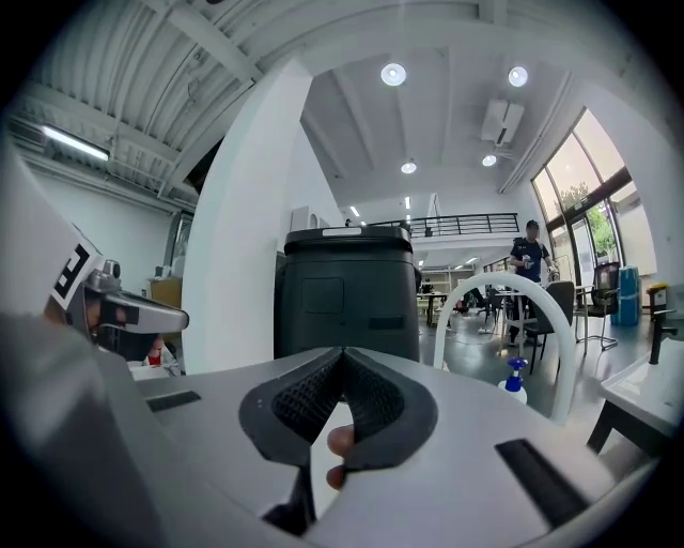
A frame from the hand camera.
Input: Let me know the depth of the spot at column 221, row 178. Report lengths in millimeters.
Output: Looks like 391 mm.
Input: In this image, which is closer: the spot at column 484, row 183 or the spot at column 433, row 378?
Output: The spot at column 433, row 378, by the look of it.
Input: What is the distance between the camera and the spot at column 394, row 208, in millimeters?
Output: About 6124 mm.
